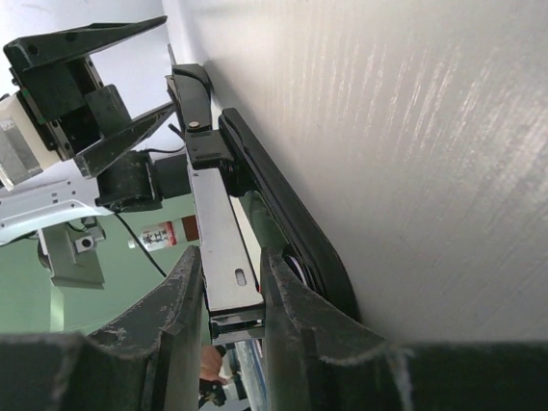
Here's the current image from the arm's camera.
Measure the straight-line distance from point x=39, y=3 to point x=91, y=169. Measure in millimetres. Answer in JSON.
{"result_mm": 517}
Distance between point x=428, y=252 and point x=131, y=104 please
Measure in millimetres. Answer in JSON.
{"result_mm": 879}
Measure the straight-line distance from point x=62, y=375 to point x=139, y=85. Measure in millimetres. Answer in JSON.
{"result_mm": 880}
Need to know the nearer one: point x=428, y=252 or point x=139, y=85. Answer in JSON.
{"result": "point x=428, y=252"}
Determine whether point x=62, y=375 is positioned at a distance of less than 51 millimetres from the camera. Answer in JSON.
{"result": true}
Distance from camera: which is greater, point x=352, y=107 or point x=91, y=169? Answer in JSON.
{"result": "point x=91, y=169"}
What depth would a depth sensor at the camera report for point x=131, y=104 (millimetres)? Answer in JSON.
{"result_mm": 858}
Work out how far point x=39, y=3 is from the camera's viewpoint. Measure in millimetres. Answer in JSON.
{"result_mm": 658}
